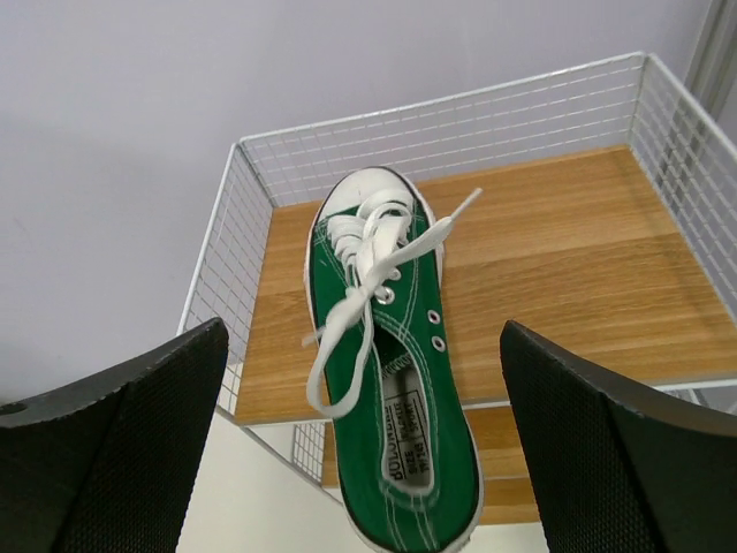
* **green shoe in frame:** Yes
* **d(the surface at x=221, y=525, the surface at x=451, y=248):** 571 millimeters
